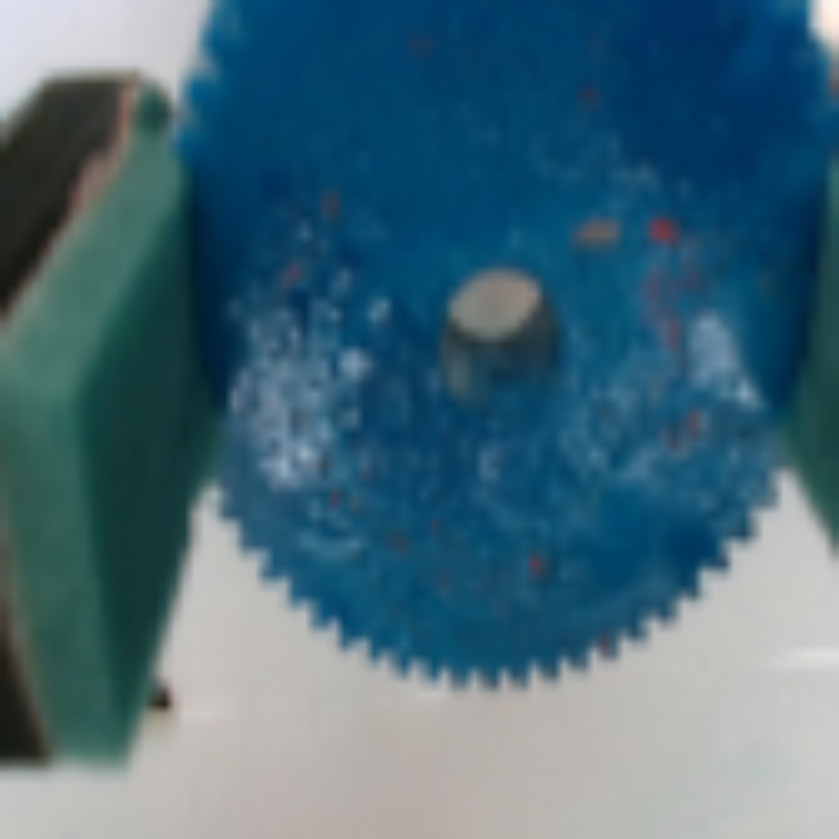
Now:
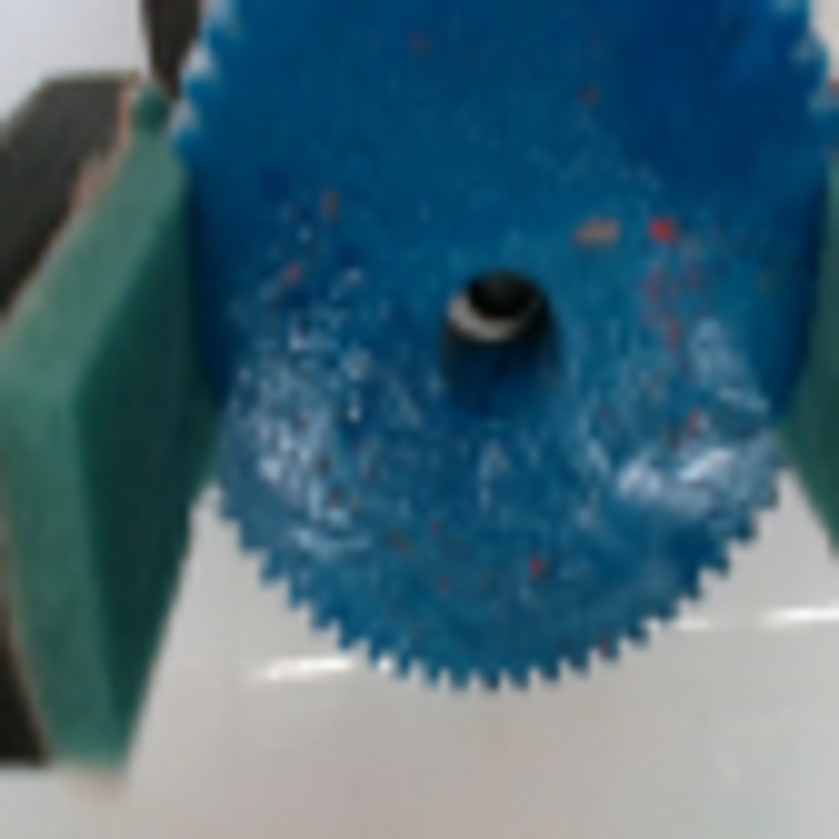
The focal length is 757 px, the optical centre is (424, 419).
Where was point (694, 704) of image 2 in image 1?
[694, 687]
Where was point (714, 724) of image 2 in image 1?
[714, 706]
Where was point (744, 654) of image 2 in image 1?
[742, 637]
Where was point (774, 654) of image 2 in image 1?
[771, 636]
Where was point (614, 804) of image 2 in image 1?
[618, 787]
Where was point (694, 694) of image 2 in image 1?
[694, 677]
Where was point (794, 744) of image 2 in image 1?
[792, 724]
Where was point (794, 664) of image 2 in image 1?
[790, 646]
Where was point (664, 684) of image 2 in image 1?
[664, 668]
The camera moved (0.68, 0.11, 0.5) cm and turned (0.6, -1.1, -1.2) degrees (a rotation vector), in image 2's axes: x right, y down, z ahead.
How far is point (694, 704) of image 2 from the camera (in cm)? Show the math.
Match in image 1: (694, 687)
Lens distortion: too large to triangulate
Estimated depth ≈ 37.6 cm
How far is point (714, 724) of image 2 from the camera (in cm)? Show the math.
Match in image 1: (714, 706)
Lens distortion: too large to triangulate
Estimated depth ≈ 37.9 cm
